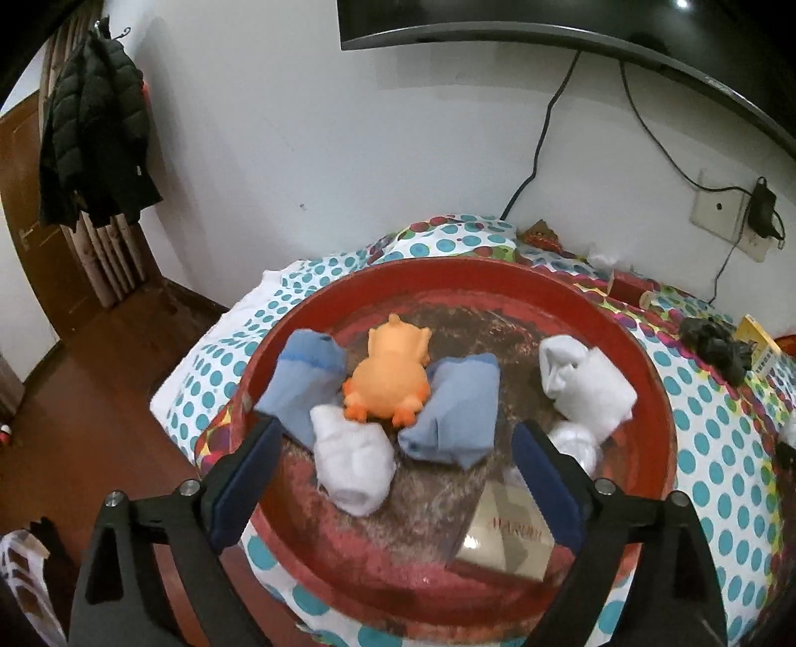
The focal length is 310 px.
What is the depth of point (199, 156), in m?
0.697
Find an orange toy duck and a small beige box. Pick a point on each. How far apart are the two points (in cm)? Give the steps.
Orange toy duck: at (388, 374), depth ≈ 19.4 cm
Small beige box: at (508, 538), depth ≈ 11.1 cm
Difference across the image ≈ 8.8 cm
Depth difference = 19.4 − 11.1 = 8.3 cm
Total distance = √(difference across the image² + depth difference²) = √(8.8² + 8.3²) = 12.1 cm
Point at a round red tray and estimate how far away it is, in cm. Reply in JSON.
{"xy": [587, 299], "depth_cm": 25.4}
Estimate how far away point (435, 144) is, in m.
0.412
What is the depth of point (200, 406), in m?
0.375
